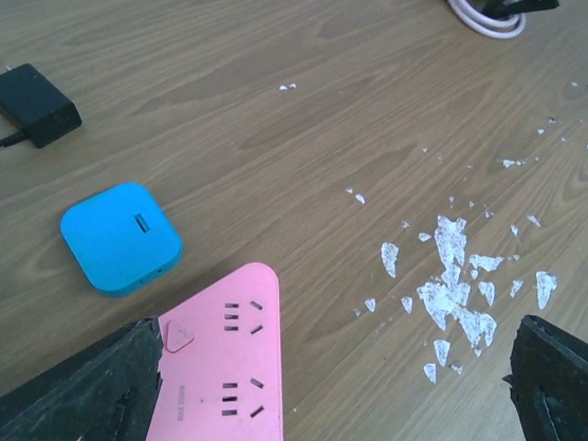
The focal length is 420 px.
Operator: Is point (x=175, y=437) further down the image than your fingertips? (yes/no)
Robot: Yes.
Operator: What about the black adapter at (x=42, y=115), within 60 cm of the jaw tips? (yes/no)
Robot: Yes.
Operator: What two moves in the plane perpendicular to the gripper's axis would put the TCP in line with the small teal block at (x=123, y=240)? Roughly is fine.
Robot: It's 13 cm left and 6 cm down.
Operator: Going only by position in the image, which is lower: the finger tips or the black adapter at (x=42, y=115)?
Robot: The finger tips are lower in the image.
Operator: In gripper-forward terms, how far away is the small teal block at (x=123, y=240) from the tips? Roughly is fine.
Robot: Roughly 15 cm.
